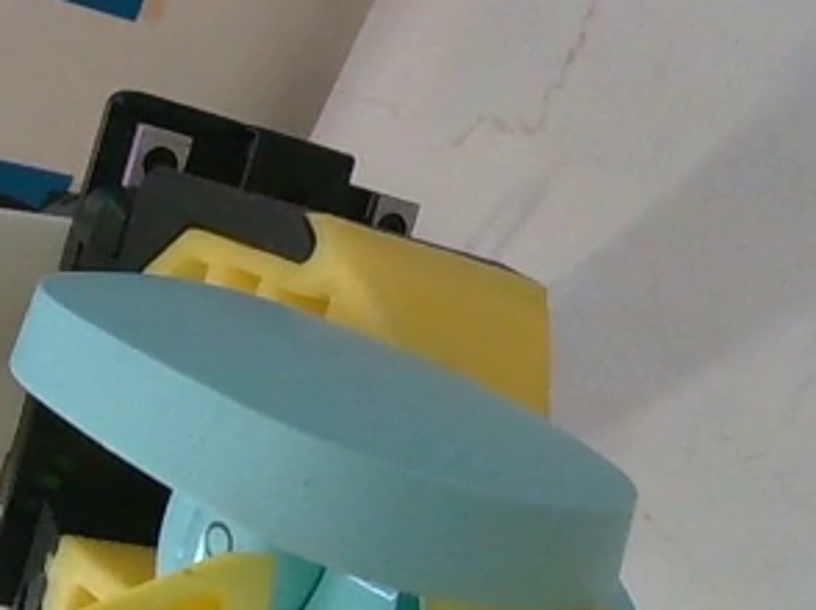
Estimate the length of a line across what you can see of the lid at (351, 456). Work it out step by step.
Real size ≈ 5.4 cm
Edges: (18, 345), (626, 548)
Size in the image = sqrt((626 - 18)^2 + (548 - 345)^2) = 641 px
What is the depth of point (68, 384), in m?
0.09
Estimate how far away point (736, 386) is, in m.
0.44
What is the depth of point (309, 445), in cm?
8.1
